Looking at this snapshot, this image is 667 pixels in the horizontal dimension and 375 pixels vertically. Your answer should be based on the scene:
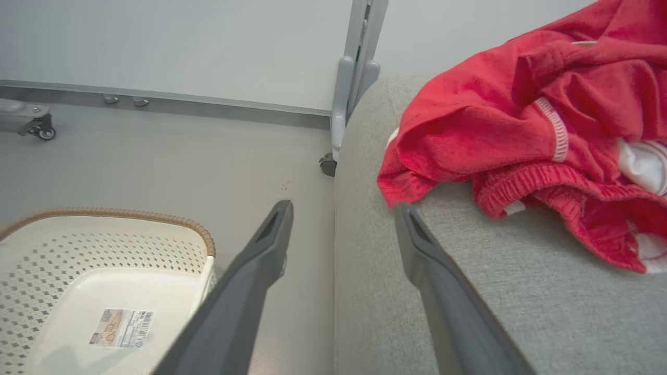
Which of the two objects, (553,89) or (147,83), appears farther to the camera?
(147,83)

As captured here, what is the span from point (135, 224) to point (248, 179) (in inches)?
11.03

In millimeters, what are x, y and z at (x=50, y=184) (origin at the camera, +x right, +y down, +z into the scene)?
(-626, -5, 539)

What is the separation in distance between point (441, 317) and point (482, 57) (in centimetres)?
24.8

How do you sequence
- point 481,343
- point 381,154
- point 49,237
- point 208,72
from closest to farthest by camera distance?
point 481,343 → point 381,154 → point 49,237 → point 208,72

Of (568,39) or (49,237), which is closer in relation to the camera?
(568,39)

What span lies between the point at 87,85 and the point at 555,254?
39.36 inches

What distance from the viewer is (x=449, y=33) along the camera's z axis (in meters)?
0.601

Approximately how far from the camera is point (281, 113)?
0.798 metres

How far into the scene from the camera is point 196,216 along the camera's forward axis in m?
0.541

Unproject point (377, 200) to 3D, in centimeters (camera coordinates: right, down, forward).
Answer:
(4.5, 1.4, 25.6)

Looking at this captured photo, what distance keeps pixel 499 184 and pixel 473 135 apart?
0.037 metres

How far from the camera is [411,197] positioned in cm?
20.8

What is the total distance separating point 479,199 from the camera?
18.9 centimetres

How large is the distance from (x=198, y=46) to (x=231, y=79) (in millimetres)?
102

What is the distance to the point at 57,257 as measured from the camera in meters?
0.373

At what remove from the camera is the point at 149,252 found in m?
0.412

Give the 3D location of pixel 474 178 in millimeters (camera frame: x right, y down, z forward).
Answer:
(112, -6, 199)

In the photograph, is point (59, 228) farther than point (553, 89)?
Yes

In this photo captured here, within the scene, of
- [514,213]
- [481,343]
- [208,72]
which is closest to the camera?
[481,343]

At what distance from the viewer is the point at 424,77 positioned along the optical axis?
13.97 inches

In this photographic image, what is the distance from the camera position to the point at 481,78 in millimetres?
209

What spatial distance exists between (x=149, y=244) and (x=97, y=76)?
21.98 inches
